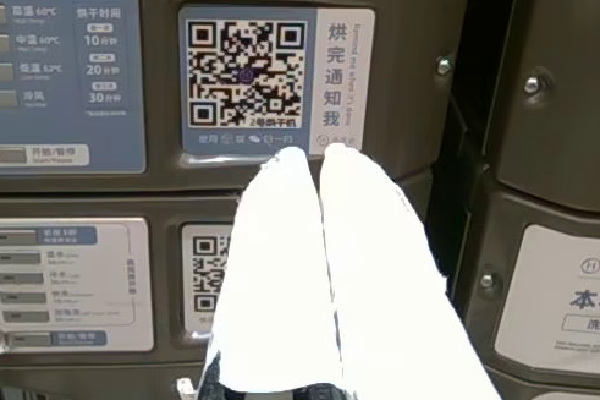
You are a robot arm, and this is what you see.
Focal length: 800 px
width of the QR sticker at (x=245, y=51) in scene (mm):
62
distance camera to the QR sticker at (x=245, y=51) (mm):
408
